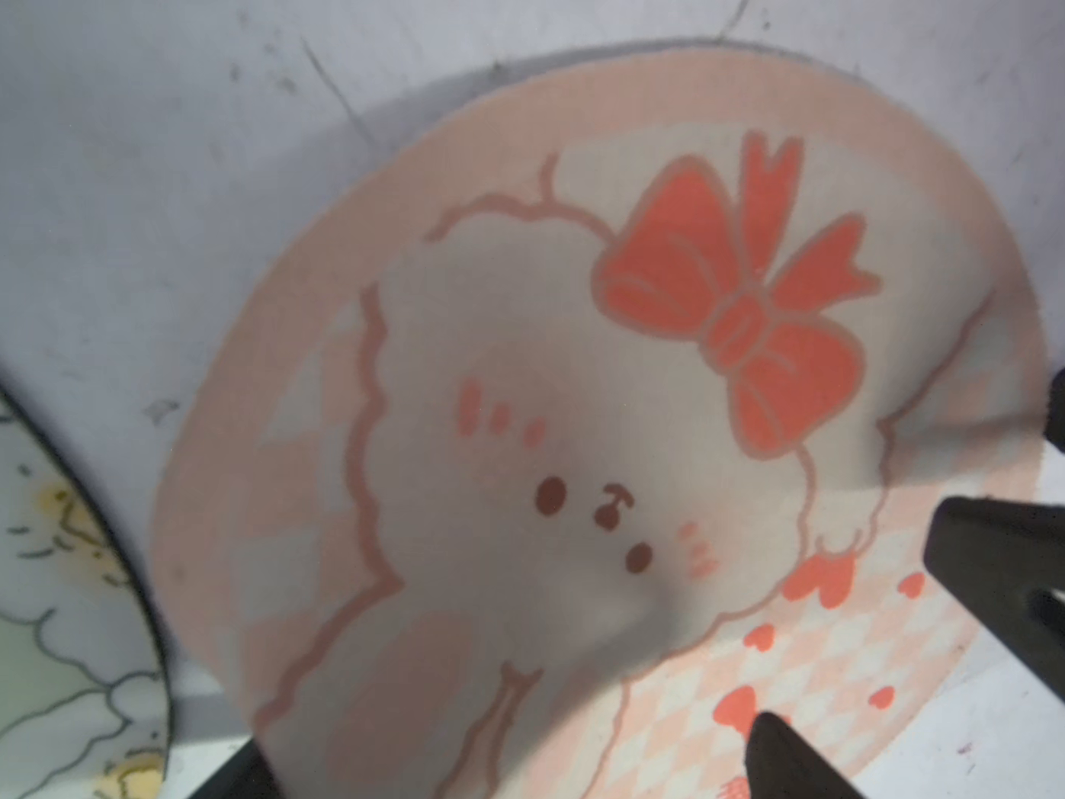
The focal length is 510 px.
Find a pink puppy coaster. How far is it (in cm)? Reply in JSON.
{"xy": [604, 395], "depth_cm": 8.0}
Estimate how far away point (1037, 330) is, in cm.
10.1
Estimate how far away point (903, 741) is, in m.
0.146
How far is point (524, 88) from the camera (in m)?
0.066
